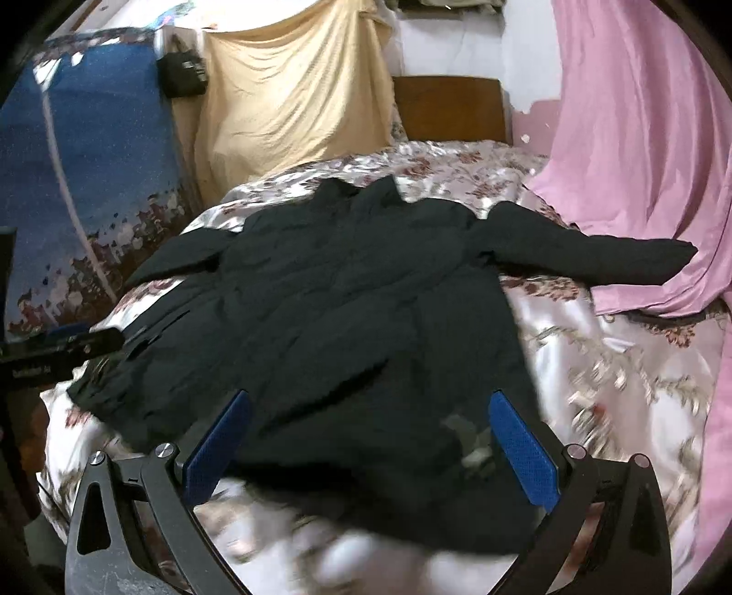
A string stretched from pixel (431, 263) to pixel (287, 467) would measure 297 millimeters.
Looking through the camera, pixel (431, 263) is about 362 millimeters away.
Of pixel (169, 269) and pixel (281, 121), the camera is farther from pixel (281, 121).
